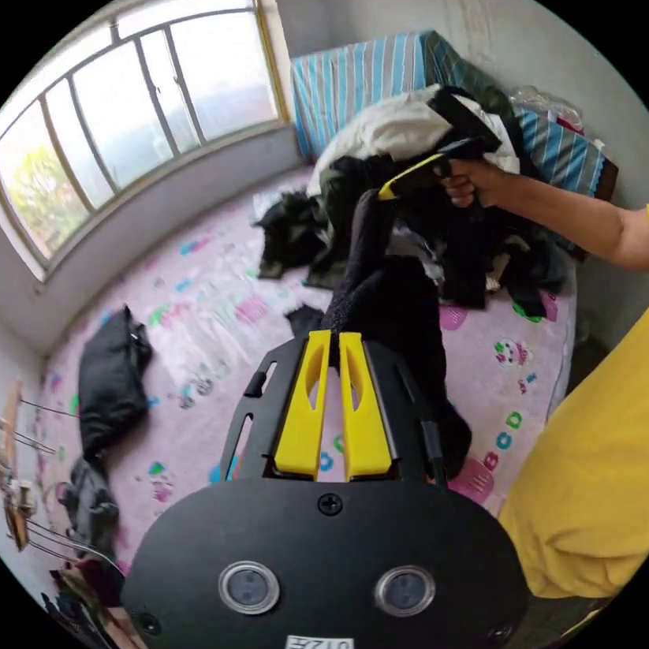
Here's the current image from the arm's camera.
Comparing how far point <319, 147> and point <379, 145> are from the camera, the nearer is point <379, 145>.
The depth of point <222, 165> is 1369 mm.
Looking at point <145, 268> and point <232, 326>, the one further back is point <145, 268>.
